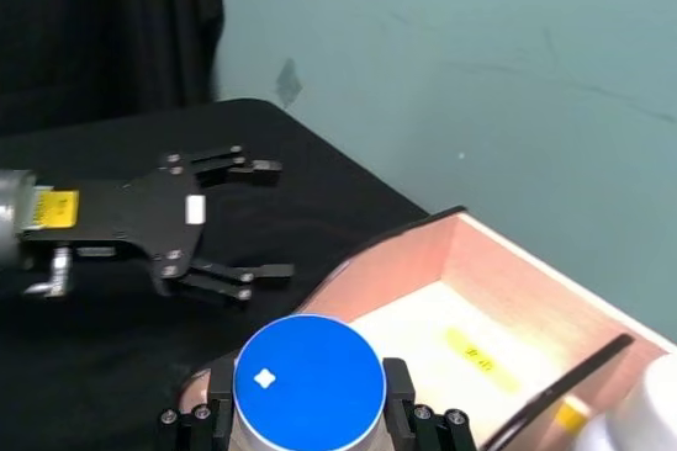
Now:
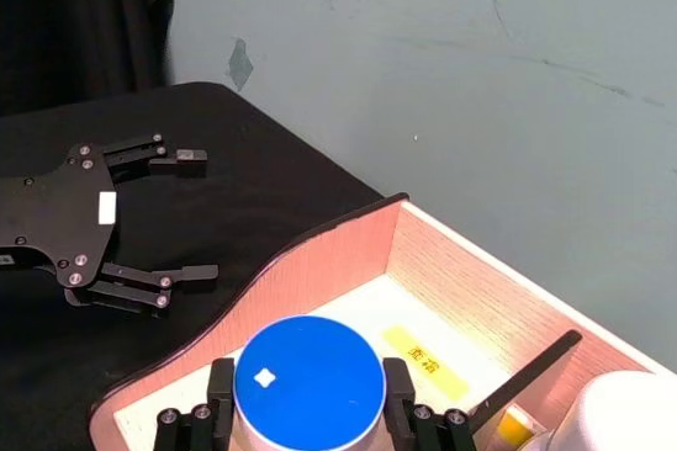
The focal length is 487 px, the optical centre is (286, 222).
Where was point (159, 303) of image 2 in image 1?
[241, 296]
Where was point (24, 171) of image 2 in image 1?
[89, 177]
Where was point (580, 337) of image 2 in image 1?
[631, 339]
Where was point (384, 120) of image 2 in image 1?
[430, 139]
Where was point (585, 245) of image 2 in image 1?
[628, 263]
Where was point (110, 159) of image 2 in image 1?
[196, 166]
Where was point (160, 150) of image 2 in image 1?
[239, 160]
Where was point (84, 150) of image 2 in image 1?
[173, 158]
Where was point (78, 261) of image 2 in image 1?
[173, 255]
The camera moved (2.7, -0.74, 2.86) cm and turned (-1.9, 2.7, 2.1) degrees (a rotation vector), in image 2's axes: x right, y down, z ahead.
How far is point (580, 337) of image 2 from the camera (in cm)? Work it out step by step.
Match in image 1: (631, 339)
Lens distortion: small
With the camera's turn undone = (631, 339) rotated by (1.9, -2.7, -2.1) degrees = (599, 307)
Parallax in y = 307 - 337 = -30 px
Pixels from centre = 307 - 222 = 85 px
Depth = (focal length · move down - pixels from centre · move ahead) / parallax = (487 · (-0.74) - 85 · 2.86) / (-30) = (-360.38 - 243.1) / (-30) = -603.48 / (-30) = 20.1 cm
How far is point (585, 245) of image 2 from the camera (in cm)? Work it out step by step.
Match in image 1: (628, 263)
Lens distortion: small
With the camera's turn undone = (628, 263) rotated by (1.9, -2.7, -2.1) degrees = (595, 234)
Parallax in y = 234 - 245 = -11 px
Pixels from centre = 234 - 222 = 12 px
Depth = (focal length · move down - pixels from centre · move ahead) / parallax = (487 · (-0.74) - 12 · 2.86) / (-11) = (-360.38 - 34.32) / (-11) = -394.7 / (-11) = 35.9 cm
